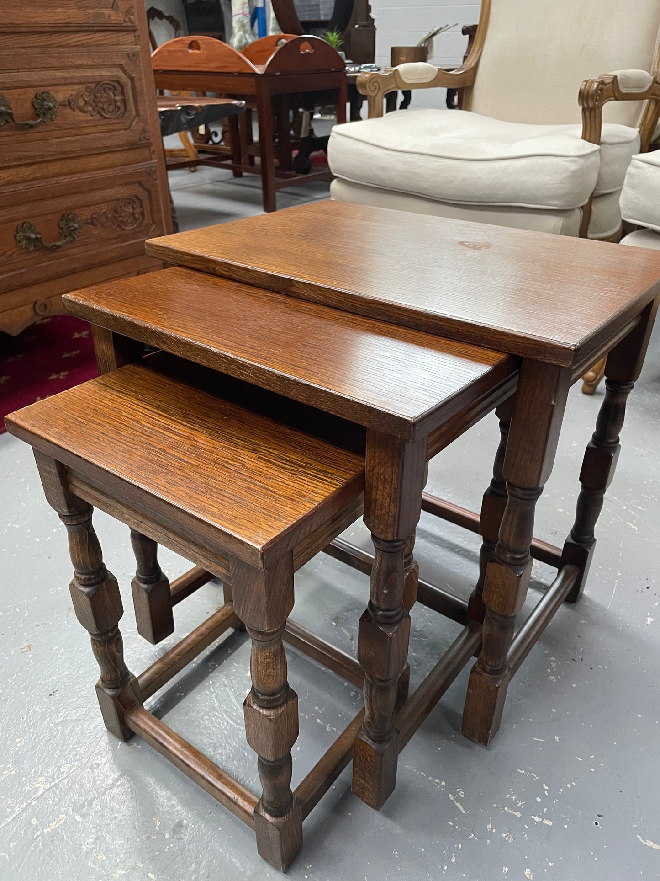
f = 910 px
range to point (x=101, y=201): 180.7 cm
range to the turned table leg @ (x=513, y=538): 93.1 cm
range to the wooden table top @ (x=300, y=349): 84.7 cm
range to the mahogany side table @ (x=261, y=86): 285.1 cm
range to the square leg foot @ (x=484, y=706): 102.6 cm
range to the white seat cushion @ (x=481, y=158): 184.3 cm
